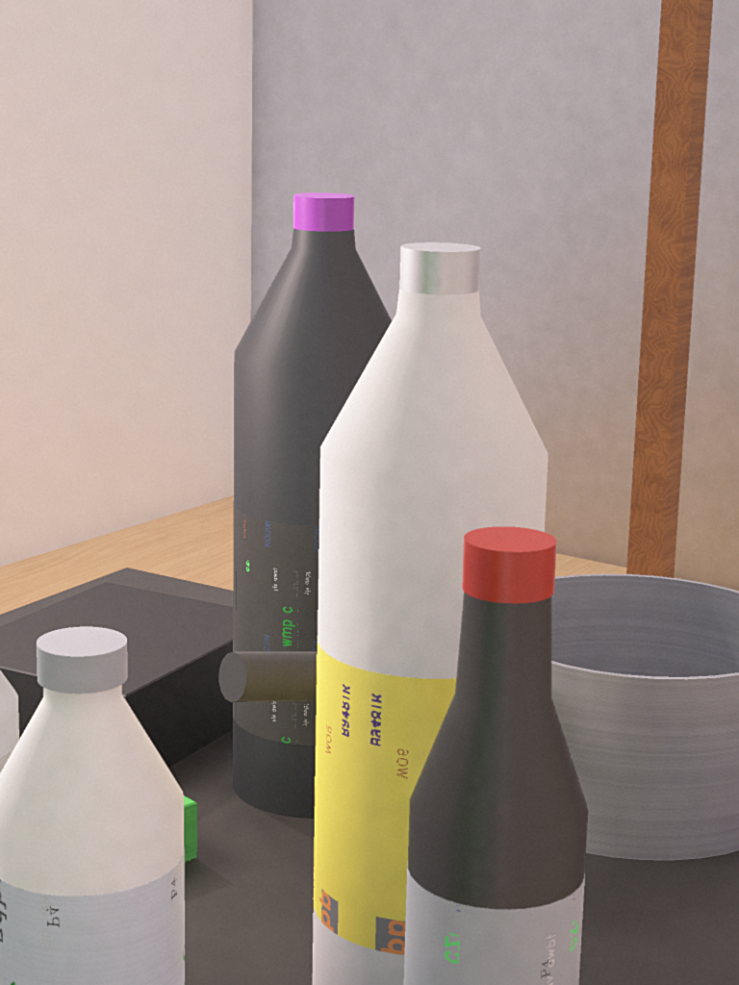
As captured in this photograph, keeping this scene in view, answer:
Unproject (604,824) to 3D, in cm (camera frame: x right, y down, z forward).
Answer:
(11.5, 16.2, 86.6)

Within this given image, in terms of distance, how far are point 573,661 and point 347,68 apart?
3.890 meters

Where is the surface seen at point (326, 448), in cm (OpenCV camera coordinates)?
(-1.6, -1.7, 67.6)

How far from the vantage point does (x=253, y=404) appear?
34.08 inches

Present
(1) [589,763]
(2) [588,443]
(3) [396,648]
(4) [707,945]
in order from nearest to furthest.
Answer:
(3) [396,648] < (4) [707,945] < (1) [589,763] < (2) [588,443]

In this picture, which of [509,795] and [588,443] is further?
[588,443]

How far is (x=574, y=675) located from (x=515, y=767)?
0.288 metres

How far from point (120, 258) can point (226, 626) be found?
365.4 centimetres

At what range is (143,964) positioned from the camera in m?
0.596

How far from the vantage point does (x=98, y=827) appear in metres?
0.578

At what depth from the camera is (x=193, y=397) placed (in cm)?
490.3

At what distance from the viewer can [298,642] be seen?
0.882 metres

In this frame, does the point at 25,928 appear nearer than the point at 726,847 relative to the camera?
Yes

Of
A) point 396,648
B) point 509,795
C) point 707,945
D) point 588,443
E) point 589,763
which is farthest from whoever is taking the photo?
point 588,443

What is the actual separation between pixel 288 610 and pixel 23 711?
173 millimetres

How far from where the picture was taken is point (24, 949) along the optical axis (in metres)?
0.589

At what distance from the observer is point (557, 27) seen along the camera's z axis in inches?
170.32

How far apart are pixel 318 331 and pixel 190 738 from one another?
258 millimetres

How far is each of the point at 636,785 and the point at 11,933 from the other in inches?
14.33

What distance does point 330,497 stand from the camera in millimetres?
672

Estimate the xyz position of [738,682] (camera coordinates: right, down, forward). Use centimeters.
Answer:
(17.7, 9.1, 85.0)

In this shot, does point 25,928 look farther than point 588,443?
No

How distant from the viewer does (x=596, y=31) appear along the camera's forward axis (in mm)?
4269
